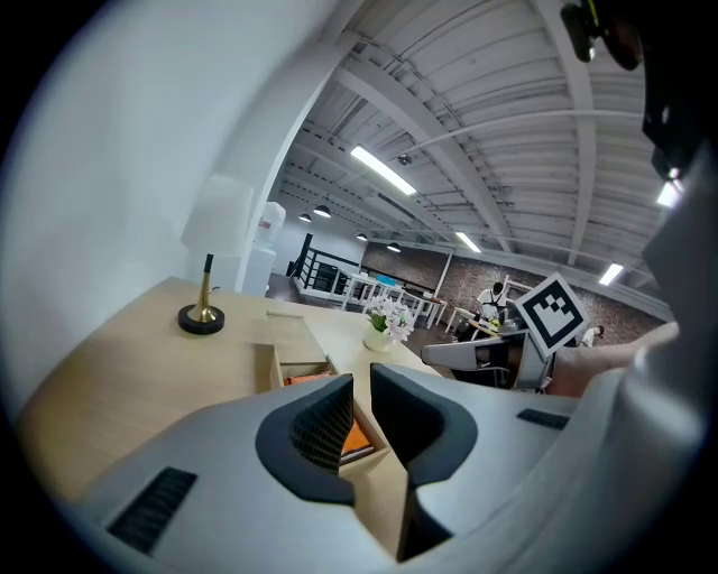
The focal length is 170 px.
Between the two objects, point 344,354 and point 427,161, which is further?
point 427,161

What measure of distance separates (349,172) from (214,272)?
10.167ft

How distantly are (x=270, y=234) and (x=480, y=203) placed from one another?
3079mm

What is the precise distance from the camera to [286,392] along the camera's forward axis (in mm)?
72

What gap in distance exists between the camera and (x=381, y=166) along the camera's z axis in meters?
1.923

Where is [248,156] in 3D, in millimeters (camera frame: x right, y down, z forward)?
(-617, -717, 692)

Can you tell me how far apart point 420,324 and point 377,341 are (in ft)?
12.418

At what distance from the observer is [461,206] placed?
3.062 m

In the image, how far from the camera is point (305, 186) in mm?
4433

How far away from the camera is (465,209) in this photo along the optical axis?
307.9cm

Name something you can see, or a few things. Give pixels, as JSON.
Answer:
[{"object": "orange tissue pack", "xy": [357, 437]}]

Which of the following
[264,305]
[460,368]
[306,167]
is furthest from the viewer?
[306,167]

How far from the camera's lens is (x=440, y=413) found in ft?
0.180

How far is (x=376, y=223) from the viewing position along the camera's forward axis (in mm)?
5036

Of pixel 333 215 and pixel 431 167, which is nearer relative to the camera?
pixel 431 167

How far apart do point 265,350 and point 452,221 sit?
4.689 metres

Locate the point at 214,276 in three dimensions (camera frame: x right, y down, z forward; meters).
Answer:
(-0.840, -0.058, 0.797)

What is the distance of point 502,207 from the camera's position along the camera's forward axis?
8.086 feet
